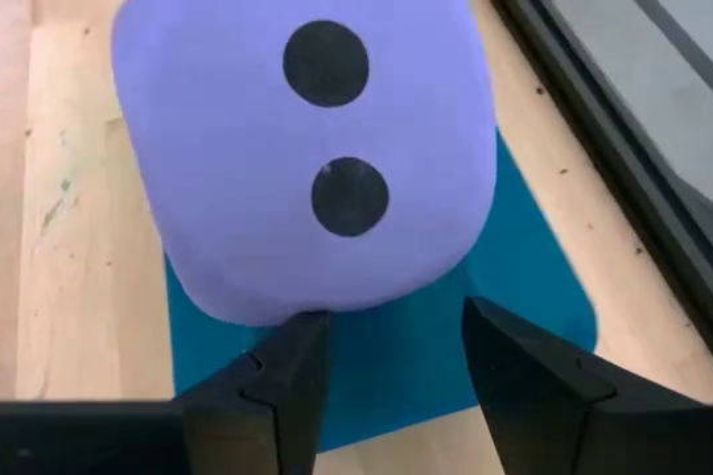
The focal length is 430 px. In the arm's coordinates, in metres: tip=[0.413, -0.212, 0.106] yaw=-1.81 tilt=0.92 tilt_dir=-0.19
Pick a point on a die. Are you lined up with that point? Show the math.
Die: pixel (300, 158)
Where the gripper would land, going straight down: (394, 312)
Error right in the picture ≈ -0.019 m
Error up in the picture ≈ 0.016 m
Picture right, in the arm's axes = (cos(yaw), sin(yaw)) = (cos(-1.81), sin(-1.81)) = (-0.237, -0.972)
Picture up, in the arm's axes = (-sin(yaw), cos(yaw)) = (0.972, -0.237)
Move = error right * picture right + error up * picture up = -0.019 * (-0.237, -0.972) + 0.016 * (0.972, -0.237) = (0.020, 0.015) m
Goal = tip + move = (0.413, -0.212) + (0.020, 0.015) = (0.433, -0.197) m
Distance to move = sqrt(0.020^2 + 0.015^2) = 0.025 m
Lined up (within 0.02 m)? 0.025 >= 0.02, so no
